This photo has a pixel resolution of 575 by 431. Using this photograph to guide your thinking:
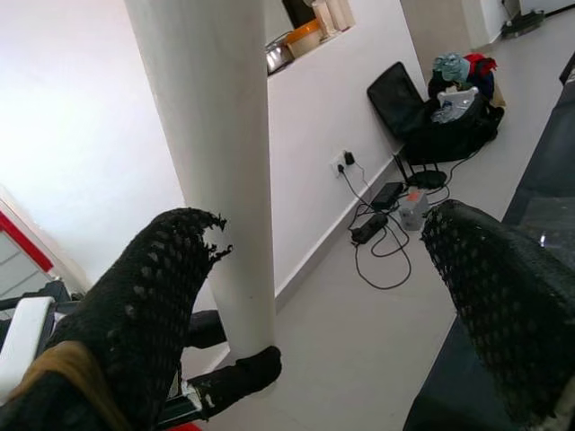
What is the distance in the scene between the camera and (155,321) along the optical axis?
69mm

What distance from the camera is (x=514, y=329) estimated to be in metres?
0.07

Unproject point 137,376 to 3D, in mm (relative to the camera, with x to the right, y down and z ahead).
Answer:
(-27, 30, 67)

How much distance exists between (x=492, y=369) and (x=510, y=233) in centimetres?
2.8

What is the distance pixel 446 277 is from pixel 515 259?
25mm

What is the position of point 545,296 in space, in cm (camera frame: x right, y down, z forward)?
(4.3, 1.4, 6.1)

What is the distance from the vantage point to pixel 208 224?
10.4cm

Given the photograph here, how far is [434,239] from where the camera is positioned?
0.314 feet

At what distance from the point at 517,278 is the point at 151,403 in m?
0.07

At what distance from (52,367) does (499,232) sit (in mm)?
85

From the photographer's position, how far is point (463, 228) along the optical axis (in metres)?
0.08

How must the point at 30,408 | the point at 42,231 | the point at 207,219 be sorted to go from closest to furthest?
the point at 30,408
the point at 207,219
the point at 42,231

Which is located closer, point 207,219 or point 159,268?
point 159,268

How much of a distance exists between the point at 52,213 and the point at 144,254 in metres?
1.09

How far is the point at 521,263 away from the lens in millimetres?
67

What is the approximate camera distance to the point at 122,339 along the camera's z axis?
65mm

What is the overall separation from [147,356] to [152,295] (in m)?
0.01

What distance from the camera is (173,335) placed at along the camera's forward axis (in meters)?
0.07

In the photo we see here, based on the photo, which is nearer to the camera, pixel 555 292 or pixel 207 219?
pixel 555 292

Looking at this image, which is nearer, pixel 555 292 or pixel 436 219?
pixel 555 292

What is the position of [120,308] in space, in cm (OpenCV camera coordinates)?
(-3.0, 1.8, 6.6)

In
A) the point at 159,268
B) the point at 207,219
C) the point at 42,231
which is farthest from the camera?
the point at 42,231

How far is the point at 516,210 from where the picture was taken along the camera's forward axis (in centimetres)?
41.1
